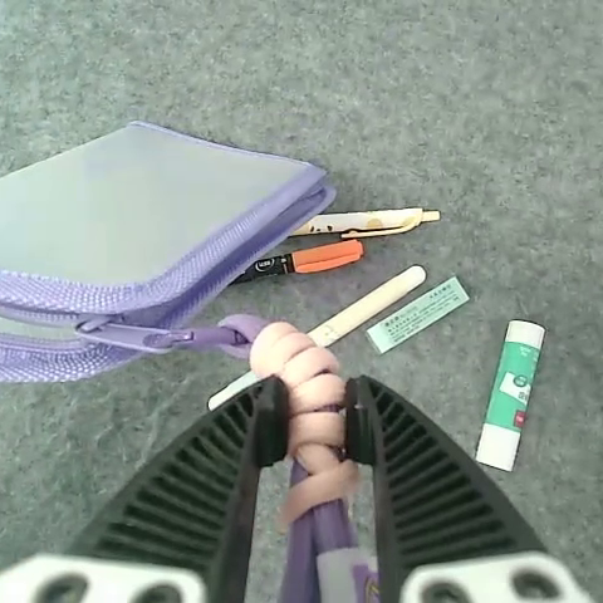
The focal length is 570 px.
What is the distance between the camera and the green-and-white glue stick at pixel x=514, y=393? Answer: 31.4cm
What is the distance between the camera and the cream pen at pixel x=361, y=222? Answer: 33.8cm
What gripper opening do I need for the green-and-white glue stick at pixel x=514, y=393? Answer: 2.0cm
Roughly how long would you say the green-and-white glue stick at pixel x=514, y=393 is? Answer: 8.3cm
